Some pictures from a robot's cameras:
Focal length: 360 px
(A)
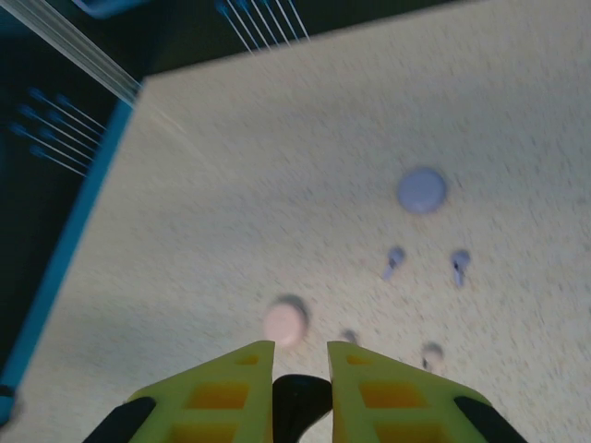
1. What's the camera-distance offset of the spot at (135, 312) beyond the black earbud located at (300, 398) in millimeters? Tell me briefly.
Roughly 418 millimetres.
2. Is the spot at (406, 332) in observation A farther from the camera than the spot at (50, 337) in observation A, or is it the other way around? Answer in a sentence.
The spot at (50, 337) in observation A is further.
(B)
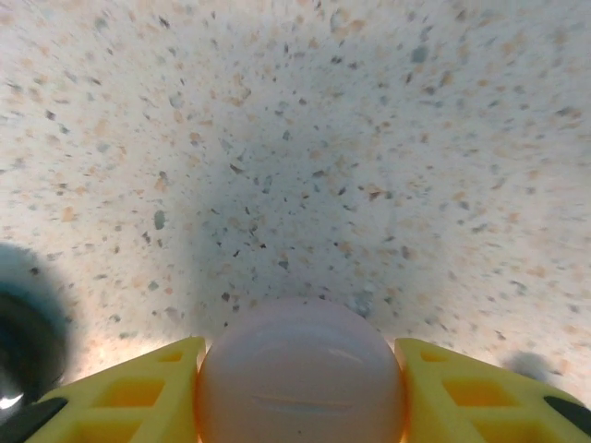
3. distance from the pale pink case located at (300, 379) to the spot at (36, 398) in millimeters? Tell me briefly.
roughly 76 millimetres
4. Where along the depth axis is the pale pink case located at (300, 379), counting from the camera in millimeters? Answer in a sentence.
The camera is 78 millimetres from the pale pink case located at (300, 379).
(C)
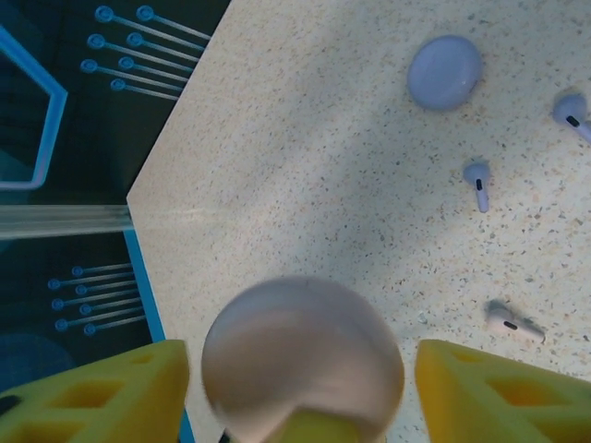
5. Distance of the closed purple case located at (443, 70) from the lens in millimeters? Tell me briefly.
Estimated at 241 millimetres.
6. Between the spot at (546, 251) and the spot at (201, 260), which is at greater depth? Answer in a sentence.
The spot at (201, 260) is deeper.
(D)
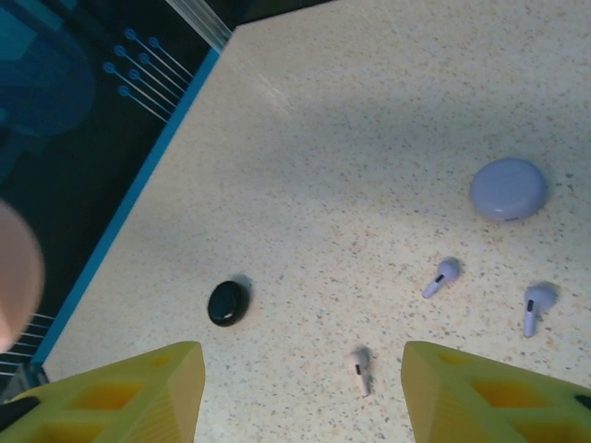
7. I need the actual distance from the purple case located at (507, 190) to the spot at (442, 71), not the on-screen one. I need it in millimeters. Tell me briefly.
Looks like 167 millimetres.
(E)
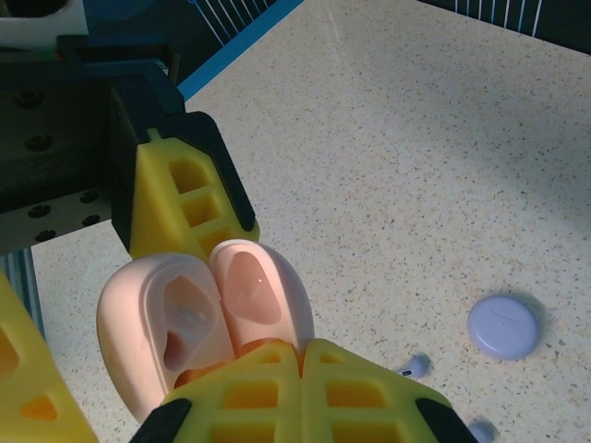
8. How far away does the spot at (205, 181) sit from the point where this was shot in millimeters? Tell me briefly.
109 millimetres from the camera.
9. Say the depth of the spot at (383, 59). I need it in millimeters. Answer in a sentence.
It's 483 millimetres away.
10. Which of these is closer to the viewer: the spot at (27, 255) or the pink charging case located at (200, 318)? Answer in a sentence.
The pink charging case located at (200, 318) is closer.
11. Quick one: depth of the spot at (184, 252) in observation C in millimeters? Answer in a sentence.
The spot at (184, 252) in observation C sits about 546 millimetres away.
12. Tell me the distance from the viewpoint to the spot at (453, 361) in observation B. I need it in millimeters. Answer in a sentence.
That's 76 millimetres.
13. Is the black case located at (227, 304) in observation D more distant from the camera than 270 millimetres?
Yes.
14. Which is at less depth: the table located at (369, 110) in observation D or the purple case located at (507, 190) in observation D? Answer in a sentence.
That would be the purple case.
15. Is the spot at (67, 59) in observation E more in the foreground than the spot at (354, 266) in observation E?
Yes.
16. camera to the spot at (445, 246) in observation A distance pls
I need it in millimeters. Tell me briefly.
About 357 millimetres from the camera.
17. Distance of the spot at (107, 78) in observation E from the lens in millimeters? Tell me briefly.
103 millimetres, roughly.
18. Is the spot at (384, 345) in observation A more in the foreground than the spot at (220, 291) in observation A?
Yes.
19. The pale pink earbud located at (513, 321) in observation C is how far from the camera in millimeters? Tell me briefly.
Somewhere near 226 millimetres.
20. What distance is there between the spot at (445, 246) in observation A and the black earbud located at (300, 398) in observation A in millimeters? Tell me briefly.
Just about 306 millimetres.
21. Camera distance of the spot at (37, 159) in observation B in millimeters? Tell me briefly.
Around 102 millimetres.
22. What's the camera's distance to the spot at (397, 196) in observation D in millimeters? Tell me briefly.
Close to 332 millimetres.
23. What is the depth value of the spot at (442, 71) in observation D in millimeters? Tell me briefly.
Roughly 362 millimetres from the viewpoint.
